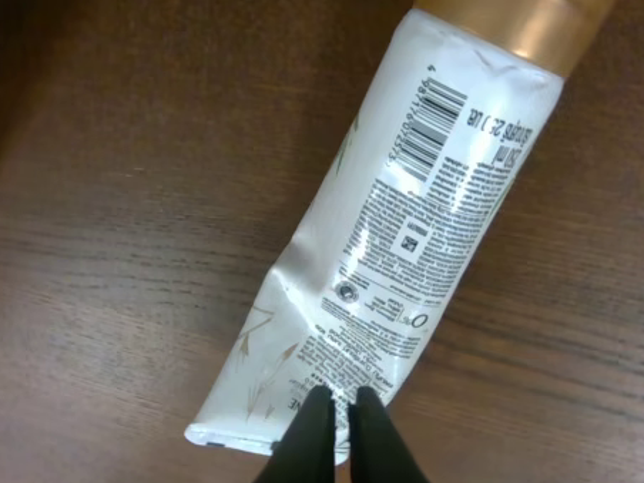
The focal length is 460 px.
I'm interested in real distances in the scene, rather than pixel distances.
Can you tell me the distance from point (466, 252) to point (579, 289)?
2.15 inches

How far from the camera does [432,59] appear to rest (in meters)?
0.128

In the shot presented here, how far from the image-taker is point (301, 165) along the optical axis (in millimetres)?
187

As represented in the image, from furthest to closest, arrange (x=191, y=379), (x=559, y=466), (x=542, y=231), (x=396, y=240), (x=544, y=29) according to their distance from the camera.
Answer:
(x=191, y=379) → (x=559, y=466) → (x=542, y=231) → (x=396, y=240) → (x=544, y=29)

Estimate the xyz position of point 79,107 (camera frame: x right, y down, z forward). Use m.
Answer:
(-0.109, -0.061, 0.212)

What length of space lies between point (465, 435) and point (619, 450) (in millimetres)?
60

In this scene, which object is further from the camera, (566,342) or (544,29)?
(566,342)

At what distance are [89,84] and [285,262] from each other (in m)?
0.121

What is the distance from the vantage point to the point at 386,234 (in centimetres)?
14.6

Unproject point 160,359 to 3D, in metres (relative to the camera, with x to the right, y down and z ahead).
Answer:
(-0.083, 0.061, 0.241)

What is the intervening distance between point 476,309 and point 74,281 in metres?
0.199

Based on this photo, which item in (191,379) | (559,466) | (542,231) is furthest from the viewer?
(191,379)

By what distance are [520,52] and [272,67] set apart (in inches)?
3.69

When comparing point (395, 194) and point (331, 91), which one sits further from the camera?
point (331, 91)

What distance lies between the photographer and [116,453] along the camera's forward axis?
0.897 feet

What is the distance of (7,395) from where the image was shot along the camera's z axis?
288 mm

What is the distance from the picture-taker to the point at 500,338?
182 mm

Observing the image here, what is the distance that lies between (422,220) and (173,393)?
0.174 metres

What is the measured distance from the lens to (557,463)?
0.624 feet

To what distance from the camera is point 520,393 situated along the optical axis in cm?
18.6

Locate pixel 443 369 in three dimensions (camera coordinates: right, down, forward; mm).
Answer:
(52, 54, 194)

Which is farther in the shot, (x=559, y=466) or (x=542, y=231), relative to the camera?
(x=559, y=466)

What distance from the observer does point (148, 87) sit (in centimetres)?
19.8
